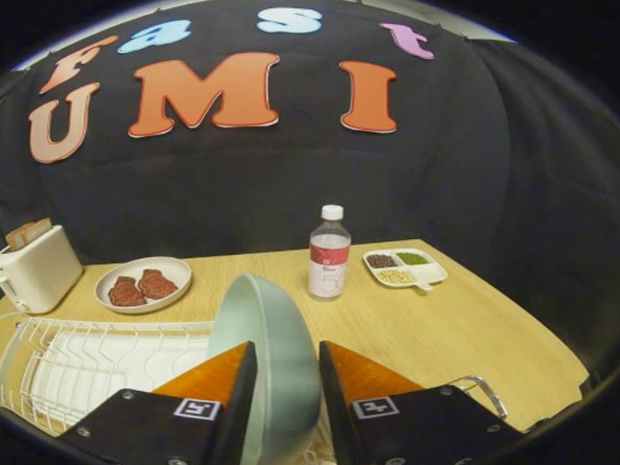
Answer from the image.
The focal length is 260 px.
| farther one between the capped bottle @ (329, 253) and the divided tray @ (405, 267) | the divided tray |
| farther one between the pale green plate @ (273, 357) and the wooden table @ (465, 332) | the wooden table |
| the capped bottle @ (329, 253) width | 0.057 meters |
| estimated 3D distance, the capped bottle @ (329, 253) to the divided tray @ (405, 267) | 0.217 meters |
